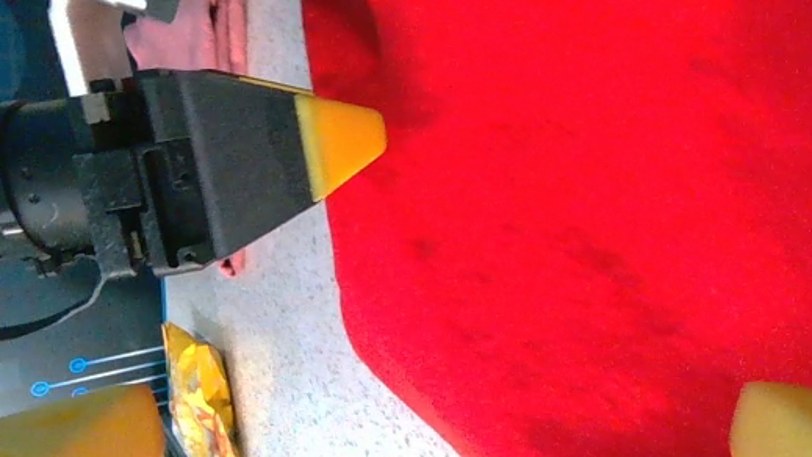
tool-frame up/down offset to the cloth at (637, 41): Up 0.037 m
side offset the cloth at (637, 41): Right 0.050 m
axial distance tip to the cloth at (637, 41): 0.088 m
